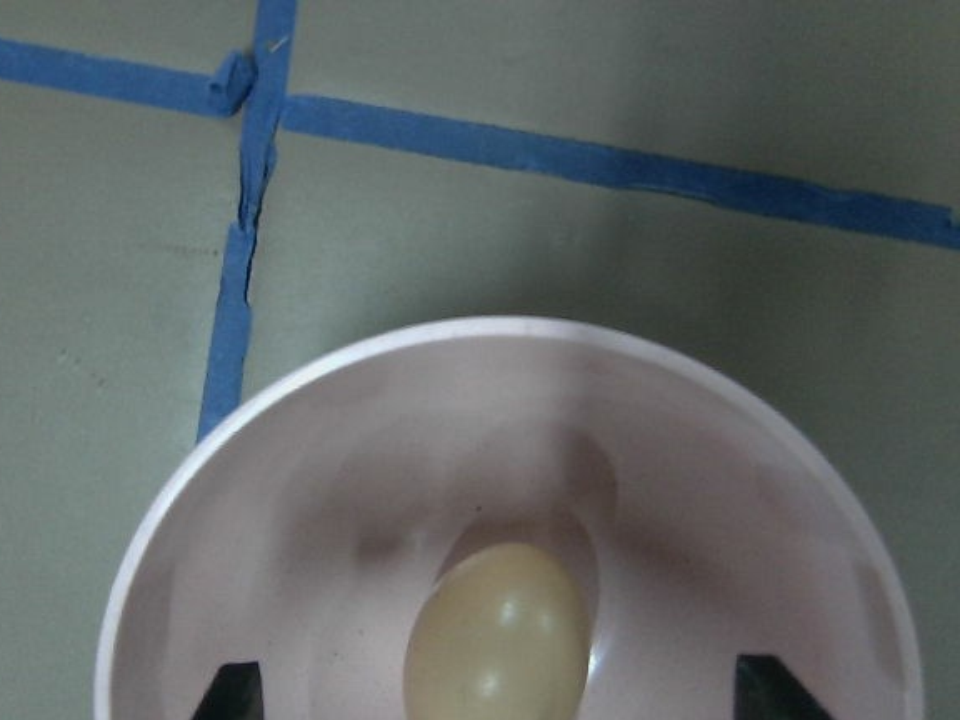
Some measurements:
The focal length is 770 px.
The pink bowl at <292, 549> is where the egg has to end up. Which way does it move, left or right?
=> left
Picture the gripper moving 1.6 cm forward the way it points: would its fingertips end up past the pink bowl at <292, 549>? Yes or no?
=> no
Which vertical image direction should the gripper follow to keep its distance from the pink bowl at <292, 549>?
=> down
